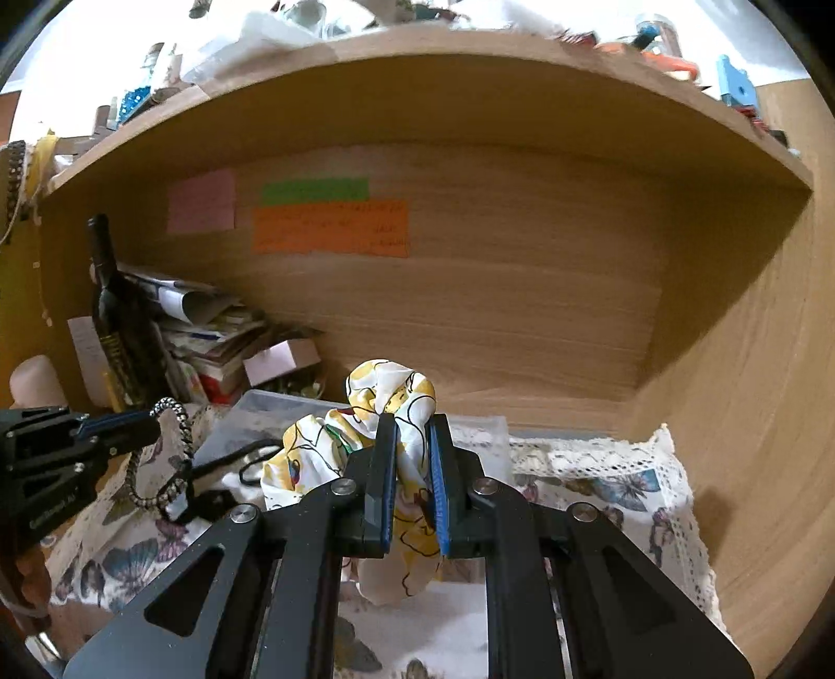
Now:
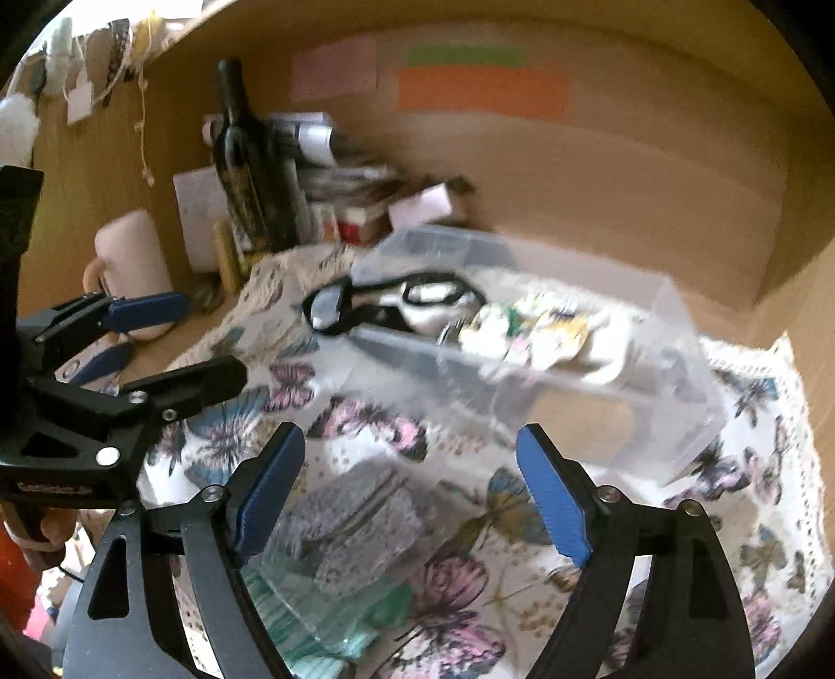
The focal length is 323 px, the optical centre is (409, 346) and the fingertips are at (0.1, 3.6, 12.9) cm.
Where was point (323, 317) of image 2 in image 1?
[174, 507]
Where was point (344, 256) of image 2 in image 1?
[207, 413]
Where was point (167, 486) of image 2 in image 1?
[99, 616]
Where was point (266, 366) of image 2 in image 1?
[153, 522]
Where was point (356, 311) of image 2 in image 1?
[198, 497]
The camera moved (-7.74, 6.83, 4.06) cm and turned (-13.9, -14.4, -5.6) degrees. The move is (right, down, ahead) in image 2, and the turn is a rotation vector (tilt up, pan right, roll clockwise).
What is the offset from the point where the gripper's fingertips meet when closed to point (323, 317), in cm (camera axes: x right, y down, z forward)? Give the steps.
Match in image 1: (174, 507)
Lens distortion: too large to triangulate
Depth ≈ 16.8 cm
Right of the camera ≈ -4.6 cm
Down from the camera ≈ -1.6 cm
From the fingertips = (right, down, depth) − fingertips = (-4.6, -1.6, 16.8) − (0.1, 3.6, 12.9) = (-4.7, -5.2, 3.9) cm
Between the fingers? no
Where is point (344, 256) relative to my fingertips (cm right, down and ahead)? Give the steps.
Match in image 1: (207, 413)
Lens distortion: too large to triangulate
Depth ≈ 31.7 cm
Right of the camera ≈ -6.6 cm
Down from the camera ≈ -9.3 cm
From the fingertips = (right, down, depth) − fingertips = (-6.6, -9.3, 31.7) − (0.1, 3.6, 12.9) = (-6.7, -12.9, 18.8) cm
Between the fingers? no
